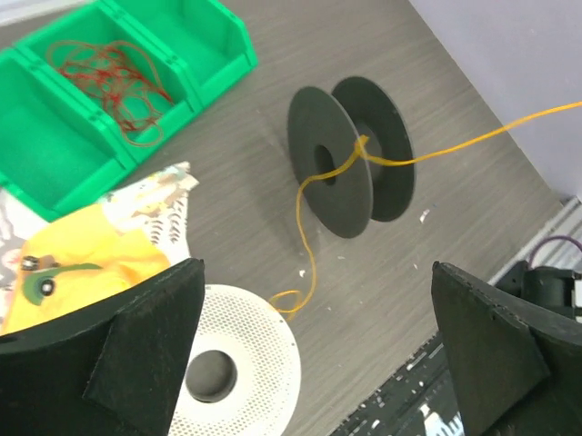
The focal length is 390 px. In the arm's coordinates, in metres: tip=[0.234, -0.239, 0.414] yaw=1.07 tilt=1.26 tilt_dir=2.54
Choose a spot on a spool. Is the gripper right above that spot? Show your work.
Spool: at (365, 194)
Where the gripper would land: (230, 336)
Offset right in the image ~ 0.124 m
Offset up in the image ~ 0.148 m
Image right, in the arm's axes = (cos(yaw), sin(yaw)) = (cos(1.07), sin(1.07)) = (0.480, 0.877)
Image up, in the arm's axes = (-sin(yaw), cos(yaw)) = (-0.877, 0.480)
Move = offset right * image right + offset up * image up = 0.124 * (0.480, 0.877) + 0.148 * (-0.877, 0.480) = (-0.070, 0.180) m
New position = tip + move = (0.234, -0.239) + (-0.070, 0.180) = (0.164, -0.059) m
Distance to move = sqrt((-0.070)**2 + 0.180**2) = 0.193 m
Lined up (within 0.02 m)? 0.193 >= 0.02, so no
